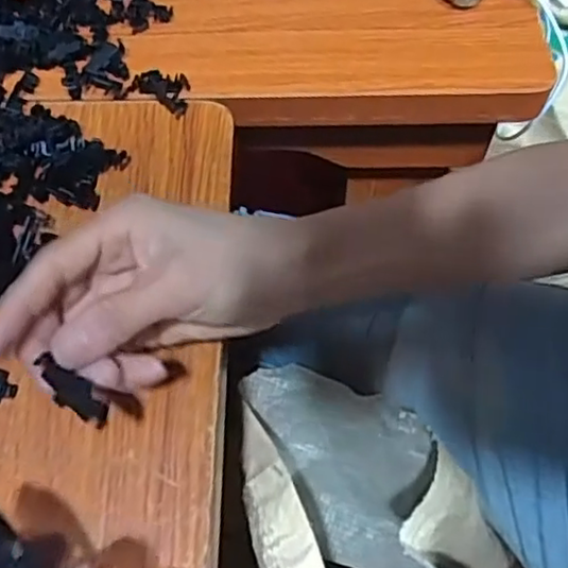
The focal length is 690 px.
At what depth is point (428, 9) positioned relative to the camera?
0.44m

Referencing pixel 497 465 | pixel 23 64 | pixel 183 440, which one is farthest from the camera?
pixel 497 465

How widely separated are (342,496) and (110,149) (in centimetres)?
33.5

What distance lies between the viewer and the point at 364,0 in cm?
43.9

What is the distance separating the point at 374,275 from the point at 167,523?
138mm

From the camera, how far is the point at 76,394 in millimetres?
269

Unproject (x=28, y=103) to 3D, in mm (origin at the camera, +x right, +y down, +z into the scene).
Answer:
(-156, -110, 399)

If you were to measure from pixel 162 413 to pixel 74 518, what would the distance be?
5.5cm

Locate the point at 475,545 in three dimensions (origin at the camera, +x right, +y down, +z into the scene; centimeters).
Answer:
(11.6, 15.4, 47.1)

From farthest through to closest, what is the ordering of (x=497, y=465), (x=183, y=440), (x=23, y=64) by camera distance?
(x=497, y=465), (x=23, y=64), (x=183, y=440)

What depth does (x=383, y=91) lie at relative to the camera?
1.345 feet

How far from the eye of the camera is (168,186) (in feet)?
1.25

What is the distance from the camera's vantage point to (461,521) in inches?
17.80

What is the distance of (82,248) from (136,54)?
0.649 feet

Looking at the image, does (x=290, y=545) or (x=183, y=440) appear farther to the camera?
(x=290, y=545)

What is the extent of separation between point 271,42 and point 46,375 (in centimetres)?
26.2

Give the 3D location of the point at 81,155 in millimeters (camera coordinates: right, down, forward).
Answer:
(-114, -72, 373)

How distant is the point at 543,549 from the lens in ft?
1.48

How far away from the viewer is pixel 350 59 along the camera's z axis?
42.1cm

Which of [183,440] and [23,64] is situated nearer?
[183,440]

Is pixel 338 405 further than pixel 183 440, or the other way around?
pixel 338 405

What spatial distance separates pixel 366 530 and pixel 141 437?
0.31 metres

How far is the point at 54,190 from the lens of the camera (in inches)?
14.57
